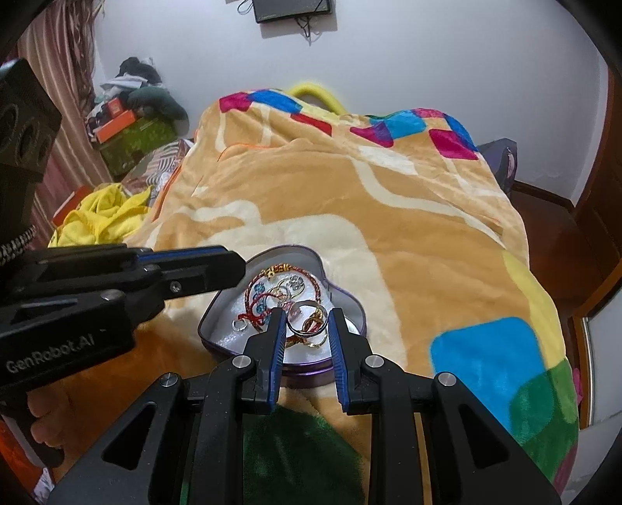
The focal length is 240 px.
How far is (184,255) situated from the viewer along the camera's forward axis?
101 mm

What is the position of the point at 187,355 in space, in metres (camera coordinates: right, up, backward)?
(-0.085, -0.072, -0.151)

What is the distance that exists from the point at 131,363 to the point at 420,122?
2.301 feet

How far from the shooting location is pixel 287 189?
0.248m

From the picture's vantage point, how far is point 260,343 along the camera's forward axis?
90mm

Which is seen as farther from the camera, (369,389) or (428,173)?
(428,173)

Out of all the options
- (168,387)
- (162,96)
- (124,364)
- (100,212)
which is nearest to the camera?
(168,387)

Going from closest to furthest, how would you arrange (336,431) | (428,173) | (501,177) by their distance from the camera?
(336,431), (428,173), (501,177)

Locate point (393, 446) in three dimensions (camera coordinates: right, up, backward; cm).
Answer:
(2.3, -4.7, -4.3)

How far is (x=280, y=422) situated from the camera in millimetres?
114

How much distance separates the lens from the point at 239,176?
0.281 m

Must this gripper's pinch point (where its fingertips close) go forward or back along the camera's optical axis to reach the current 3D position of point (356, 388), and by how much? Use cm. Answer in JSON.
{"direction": "back", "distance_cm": 6.0}

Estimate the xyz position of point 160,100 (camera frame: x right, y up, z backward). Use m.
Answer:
(-0.940, 1.033, -1.120)

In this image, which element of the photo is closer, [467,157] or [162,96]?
[467,157]

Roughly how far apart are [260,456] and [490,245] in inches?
10.16

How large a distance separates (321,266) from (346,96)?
130.6 centimetres

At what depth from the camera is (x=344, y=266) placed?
19.4 cm

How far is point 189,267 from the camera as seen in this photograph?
0.095 meters

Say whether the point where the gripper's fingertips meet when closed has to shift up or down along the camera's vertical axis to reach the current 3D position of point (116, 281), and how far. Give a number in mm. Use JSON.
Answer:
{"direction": "up", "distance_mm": 28}

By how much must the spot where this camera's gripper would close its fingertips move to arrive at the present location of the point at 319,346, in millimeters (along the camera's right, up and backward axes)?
(8, -14, -1)

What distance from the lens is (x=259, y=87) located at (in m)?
1.142

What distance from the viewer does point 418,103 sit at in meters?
0.994

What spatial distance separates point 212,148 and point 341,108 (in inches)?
38.10

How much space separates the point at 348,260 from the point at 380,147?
0.428 metres

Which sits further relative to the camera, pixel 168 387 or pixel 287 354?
pixel 287 354

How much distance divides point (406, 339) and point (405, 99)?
1340mm

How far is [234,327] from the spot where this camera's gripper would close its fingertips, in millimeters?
48
